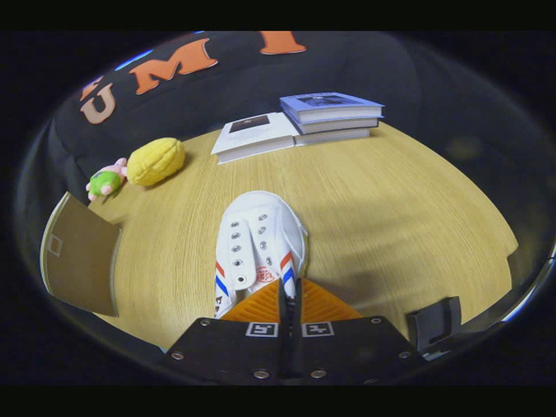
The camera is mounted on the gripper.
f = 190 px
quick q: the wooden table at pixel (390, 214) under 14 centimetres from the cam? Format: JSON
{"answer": false}
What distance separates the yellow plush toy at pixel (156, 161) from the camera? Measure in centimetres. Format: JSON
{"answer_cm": 33.0}
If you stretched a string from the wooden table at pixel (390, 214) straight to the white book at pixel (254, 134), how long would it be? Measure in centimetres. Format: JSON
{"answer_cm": 33.7}
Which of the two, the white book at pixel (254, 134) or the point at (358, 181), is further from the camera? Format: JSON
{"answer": "white book at pixel (254, 134)"}
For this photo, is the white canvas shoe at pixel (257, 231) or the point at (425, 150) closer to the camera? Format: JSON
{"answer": "white canvas shoe at pixel (257, 231)"}
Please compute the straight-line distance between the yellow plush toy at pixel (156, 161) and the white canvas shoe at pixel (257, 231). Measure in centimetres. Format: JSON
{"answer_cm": 32.1}
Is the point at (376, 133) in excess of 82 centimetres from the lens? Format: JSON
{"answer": false}
